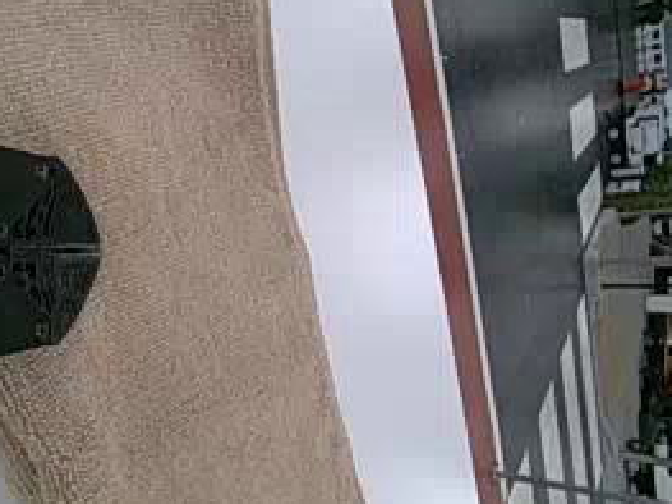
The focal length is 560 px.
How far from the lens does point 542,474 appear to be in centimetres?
437.2

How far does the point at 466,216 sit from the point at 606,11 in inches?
319.28

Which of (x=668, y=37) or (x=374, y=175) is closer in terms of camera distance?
(x=374, y=175)

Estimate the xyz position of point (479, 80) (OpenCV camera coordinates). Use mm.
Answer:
(875, -1062, 3524)

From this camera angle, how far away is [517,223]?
13.569ft

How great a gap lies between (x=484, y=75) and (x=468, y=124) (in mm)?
510

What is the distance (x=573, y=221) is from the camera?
6.01 meters

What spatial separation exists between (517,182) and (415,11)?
186.0 cm

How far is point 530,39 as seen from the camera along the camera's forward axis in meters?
4.78

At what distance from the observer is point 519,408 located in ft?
12.96

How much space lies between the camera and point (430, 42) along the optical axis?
286.5 centimetres

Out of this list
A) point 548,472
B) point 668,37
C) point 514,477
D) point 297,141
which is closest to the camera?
point 297,141

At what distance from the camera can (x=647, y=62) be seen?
13.69 metres

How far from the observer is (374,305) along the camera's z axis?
16.37 inches

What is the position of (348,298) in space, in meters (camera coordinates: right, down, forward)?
(0.008, 0.032, 0.388)

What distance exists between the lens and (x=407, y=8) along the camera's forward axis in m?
2.65

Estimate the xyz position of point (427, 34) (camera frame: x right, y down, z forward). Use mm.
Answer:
(456, -1098, 2846)

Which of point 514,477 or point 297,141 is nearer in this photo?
point 297,141

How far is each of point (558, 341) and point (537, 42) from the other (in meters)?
2.63

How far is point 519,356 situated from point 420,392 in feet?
12.34

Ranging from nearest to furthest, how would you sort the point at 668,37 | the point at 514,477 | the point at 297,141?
the point at 297,141, the point at 514,477, the point at 668,37

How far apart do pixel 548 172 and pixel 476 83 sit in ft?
6.36

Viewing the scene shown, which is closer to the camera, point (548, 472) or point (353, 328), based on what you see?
point (353, 328)
